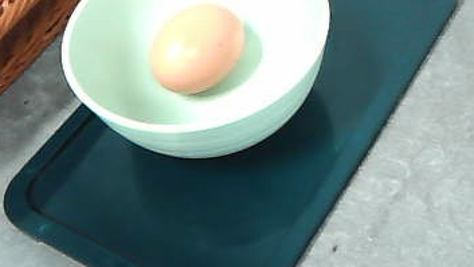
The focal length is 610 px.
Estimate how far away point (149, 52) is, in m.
0.330
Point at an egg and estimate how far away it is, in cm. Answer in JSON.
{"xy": [198, 46], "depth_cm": 31.6}
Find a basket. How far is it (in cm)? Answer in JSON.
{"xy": [12, 31], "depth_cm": 35.4}
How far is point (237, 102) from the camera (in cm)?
33.9
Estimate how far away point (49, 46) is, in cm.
39.9
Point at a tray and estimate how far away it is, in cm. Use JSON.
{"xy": [207, 236], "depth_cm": 30.9}
